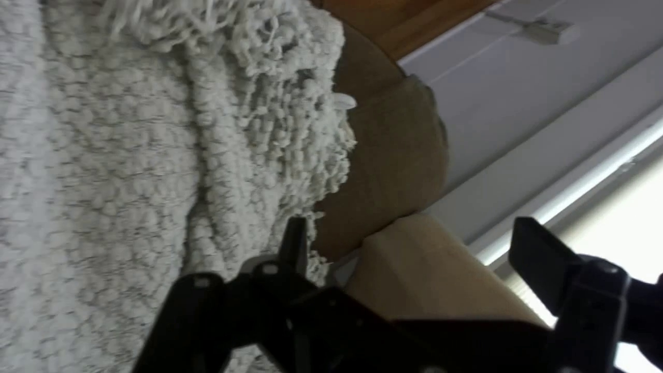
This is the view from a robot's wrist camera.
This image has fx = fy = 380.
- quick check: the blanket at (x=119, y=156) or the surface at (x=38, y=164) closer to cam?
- The surface at (x=38, y=164)
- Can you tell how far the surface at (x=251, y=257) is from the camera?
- 12.2 inches
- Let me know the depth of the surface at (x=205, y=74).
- 11.2 inches
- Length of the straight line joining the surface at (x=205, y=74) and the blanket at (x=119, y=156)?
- 3.4 inches
